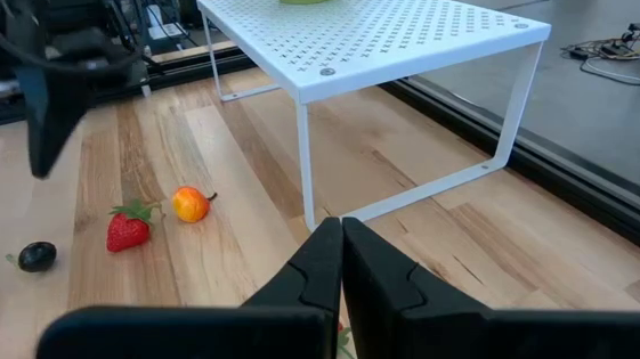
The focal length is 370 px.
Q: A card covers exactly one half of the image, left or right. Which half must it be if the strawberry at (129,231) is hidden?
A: left
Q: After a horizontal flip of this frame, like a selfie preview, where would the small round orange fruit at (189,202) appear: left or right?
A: right
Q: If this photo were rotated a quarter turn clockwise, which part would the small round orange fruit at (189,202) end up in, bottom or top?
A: top
